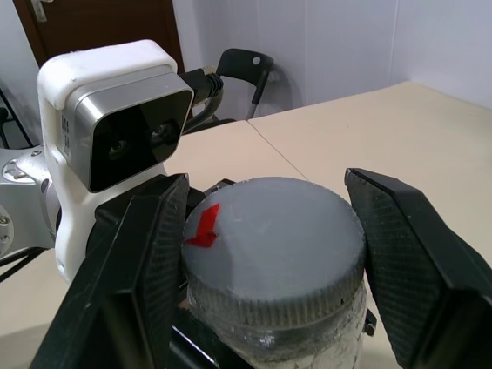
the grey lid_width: 4 cm
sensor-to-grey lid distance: 8 cm
